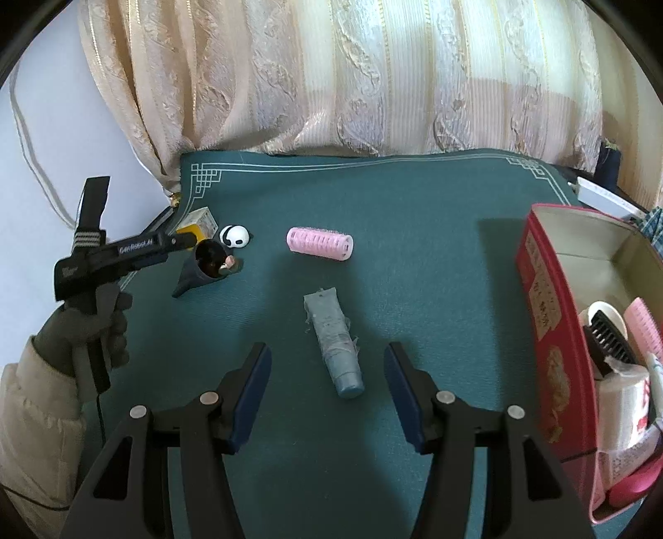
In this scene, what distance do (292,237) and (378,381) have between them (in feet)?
0.58

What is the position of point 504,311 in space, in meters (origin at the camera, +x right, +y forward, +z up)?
(0.144, 0.168, -0.023)

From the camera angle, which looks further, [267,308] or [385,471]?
[267,308]

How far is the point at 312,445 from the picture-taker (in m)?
0.14

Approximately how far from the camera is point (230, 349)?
0.699 ft

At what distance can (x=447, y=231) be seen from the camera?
0.25 m

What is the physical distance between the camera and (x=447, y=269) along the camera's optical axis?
0.705 feet

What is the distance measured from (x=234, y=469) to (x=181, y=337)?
0.516ft

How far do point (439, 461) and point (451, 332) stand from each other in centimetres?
13.9

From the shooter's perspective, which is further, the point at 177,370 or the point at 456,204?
the point at 456,204

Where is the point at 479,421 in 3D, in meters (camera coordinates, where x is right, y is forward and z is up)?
(0.051, 0.064, -0.046)

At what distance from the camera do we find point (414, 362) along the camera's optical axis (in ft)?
0.54

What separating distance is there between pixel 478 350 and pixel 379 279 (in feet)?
0.35

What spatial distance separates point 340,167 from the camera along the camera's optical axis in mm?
443

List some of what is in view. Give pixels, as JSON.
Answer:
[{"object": "black comb", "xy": [608, 340]}]

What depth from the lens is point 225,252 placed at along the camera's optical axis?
281 millimetres

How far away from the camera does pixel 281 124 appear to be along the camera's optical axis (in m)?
0.41

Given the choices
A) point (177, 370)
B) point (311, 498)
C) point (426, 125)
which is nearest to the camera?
point (311, 498)
